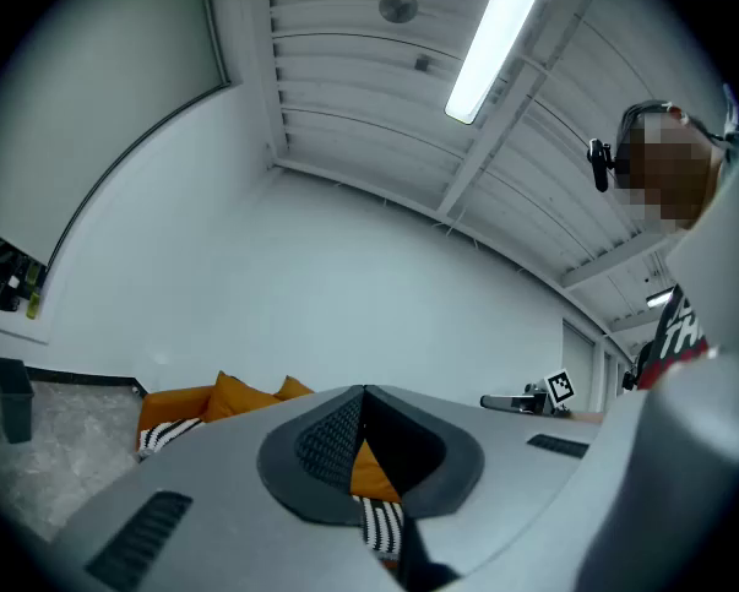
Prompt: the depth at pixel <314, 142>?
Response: approximately 149.1 centimeters

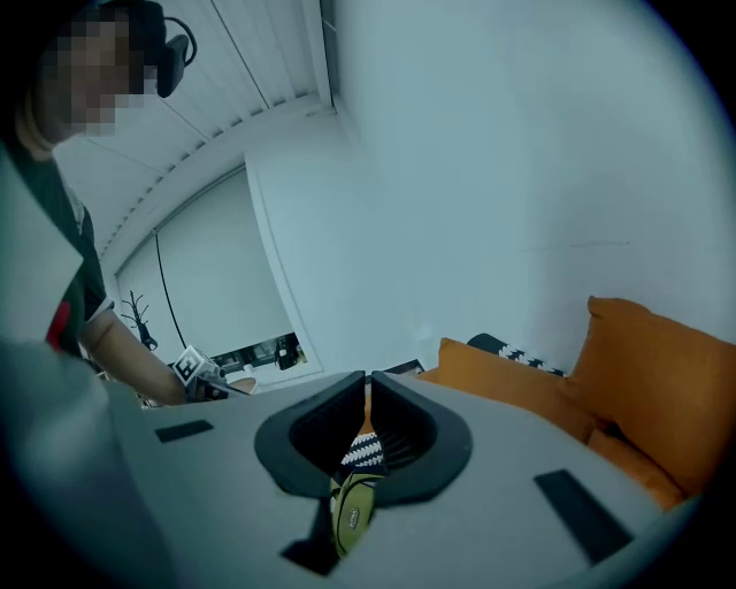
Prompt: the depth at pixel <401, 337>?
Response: approximately 139.1 centimeters

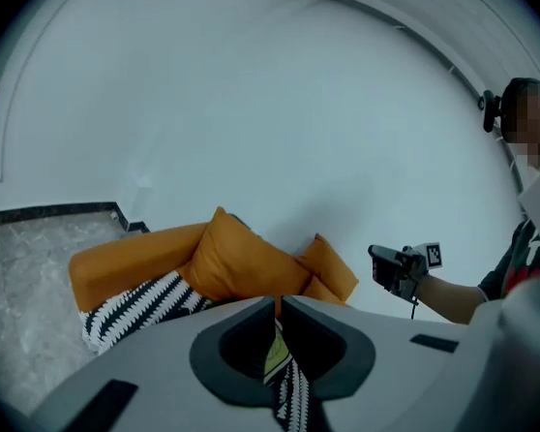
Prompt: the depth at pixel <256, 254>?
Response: approximately 59.2 centimeters

